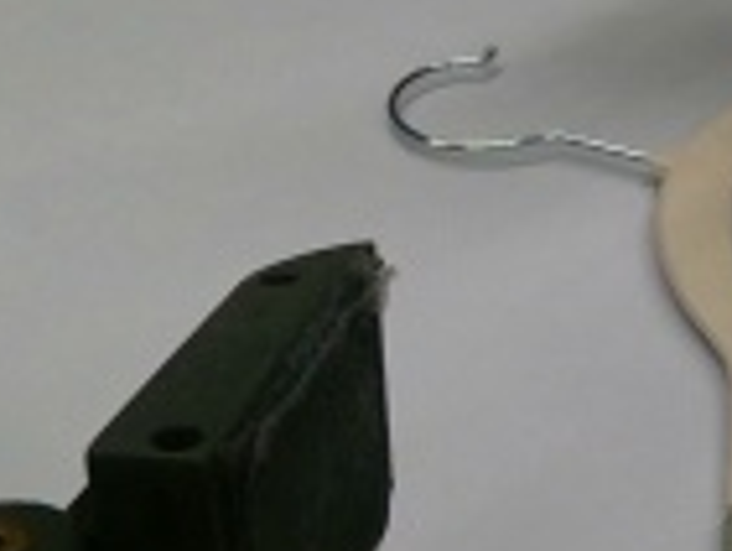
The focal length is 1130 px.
Question: How far does the camera sit from the spot at (75, 278)?
[1] 407 millimetres
[2] 265 millimetres
Answer: 2

Question: How far back from the lens is the spot at (459, 111)?
[1] 1276 millimetres
[2] 154 millimetres
[3] 312 millimetres
[4] 631 millimetres
Answer: 3

Question: Assess if the spot at (423, 189) is at a larger distance from the camera than the spot at (334, 486).
[1] Yes
[2] No
Answer: 1

Question: How far back from the lens is the spot at (713, 397)?
[1] 218 millimetres
[2] 855 millimetres
[3] 432 millimetres
[4] 110 millimetres
Answer: 1

Question: What's the distance from my viewpoint to the spot at (376, 200)?
[1] 281 millimetres
[2] 154 millimetres
Answer: 1

Question: Quick sanity check: the spot at (96, 371) more than 430 millimetres out from the camera?
[1] No
[2] Yes
Answer: 1

Question: The spot at (96, 371) from the spot at (334, 486), distance?
[1] 269 millimetres
[2] 159 millimetres
Answer: 2

